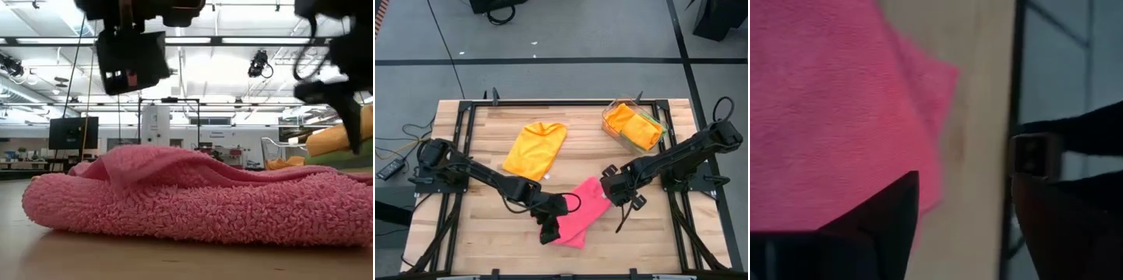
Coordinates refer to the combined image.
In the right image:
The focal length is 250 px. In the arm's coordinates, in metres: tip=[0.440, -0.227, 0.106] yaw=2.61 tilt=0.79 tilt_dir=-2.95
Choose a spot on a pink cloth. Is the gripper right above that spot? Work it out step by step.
Pink cloth: at (797, 108)
Where the gripper would land: (881, 182)
Error right in the picture ~ -0.058 m
Error up in the picture ~ 0.045 m
Picture right, in the arm's axes = (cos(yaw), sin(yaw)) = (cos(2.61), sin(2.61)) = (-0.862, 0.507)
Picture up, in the arm's axes = (-sin(yaw), cos(yaw)) = (-0.507, -0.862)
Move = error right * picture right + error up * picture up = -0.058 * (-0.862, 0.507) + 0.045 * (-0.507, -0.862) = (0.027, -0.068) m
New position = tip + move = (0.440, -0.227) + (0.027, -0.068) = (0.467, -0.295) m
Length of the move = sqrt(0.027**2 + (-0.068)**2) = 0.073 m
Lined up (within 0.02 m)? 0.073 >= 0.02, so no
